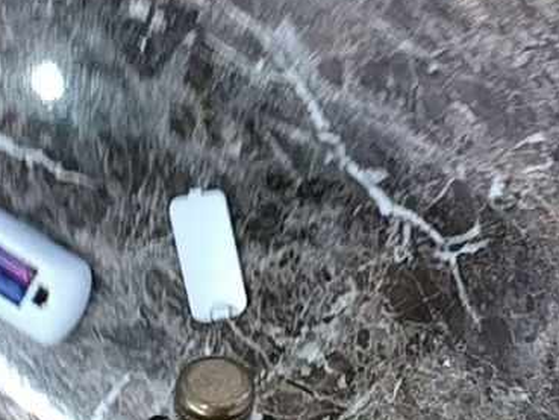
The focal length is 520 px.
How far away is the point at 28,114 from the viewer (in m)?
0.244

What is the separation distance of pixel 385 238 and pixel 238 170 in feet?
0.276

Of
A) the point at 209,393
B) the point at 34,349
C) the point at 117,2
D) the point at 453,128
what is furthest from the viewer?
the point at 453,128

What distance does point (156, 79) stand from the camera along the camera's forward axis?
0.841ft

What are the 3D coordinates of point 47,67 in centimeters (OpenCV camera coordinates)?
(-12.1, -7.5, 24.7)

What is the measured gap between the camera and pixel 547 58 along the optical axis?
0.297 meters

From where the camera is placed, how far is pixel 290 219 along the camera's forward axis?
0.261 m

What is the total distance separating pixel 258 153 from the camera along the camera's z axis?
26.1 centimetres

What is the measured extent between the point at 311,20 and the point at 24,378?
243mm

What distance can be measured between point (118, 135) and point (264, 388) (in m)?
0.147

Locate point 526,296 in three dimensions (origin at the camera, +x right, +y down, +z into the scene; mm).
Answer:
(145, 51, 280)

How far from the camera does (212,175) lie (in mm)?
257

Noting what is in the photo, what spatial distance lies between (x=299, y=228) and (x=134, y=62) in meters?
0.121

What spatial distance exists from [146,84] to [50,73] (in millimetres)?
52

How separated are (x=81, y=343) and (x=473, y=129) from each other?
241 millimetres

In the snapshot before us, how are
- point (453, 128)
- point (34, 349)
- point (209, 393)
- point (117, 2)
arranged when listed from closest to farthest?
point (209, 393) → point (34, 349) → point (117, 2) → point (453, 128)

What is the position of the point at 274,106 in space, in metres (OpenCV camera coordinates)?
(-0.002, -0.053, 0.265)

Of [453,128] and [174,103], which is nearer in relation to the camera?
[174,103]

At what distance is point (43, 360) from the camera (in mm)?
235

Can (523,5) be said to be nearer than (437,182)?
No

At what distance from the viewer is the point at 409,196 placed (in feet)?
0.894

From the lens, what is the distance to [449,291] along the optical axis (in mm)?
272

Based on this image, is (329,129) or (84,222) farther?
(329,129)
